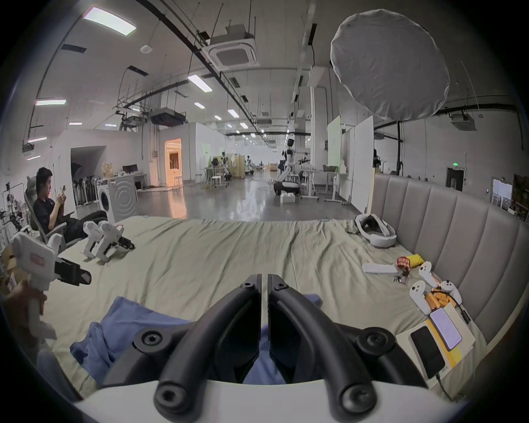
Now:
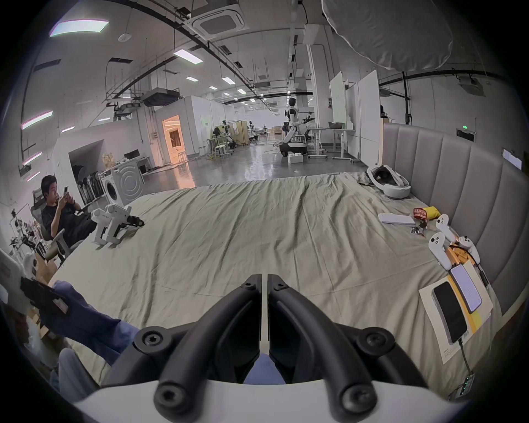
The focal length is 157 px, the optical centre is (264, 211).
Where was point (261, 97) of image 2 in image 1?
[262, 133]
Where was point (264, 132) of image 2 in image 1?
[260, 167]
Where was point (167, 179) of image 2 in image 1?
[160, 201]
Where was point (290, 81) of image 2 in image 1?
[290, 120]
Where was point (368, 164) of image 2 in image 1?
[358, 208]
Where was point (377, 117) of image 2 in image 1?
[369, 164]
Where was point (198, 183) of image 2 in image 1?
[190, 212]
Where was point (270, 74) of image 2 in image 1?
[273, 112]
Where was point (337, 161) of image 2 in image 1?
[328, 204]
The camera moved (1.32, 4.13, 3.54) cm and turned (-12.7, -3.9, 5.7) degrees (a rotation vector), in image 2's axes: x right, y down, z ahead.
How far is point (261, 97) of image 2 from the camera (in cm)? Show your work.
In image 1: (262, 133)
Lens distortion: too large to triangulate
Depth by eye ~ 552.7 cm
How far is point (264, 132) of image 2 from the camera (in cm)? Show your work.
In image 1: (260, 167)
Lens distortion: too large to triangulate
Depth by eye ~ 590.3 cm
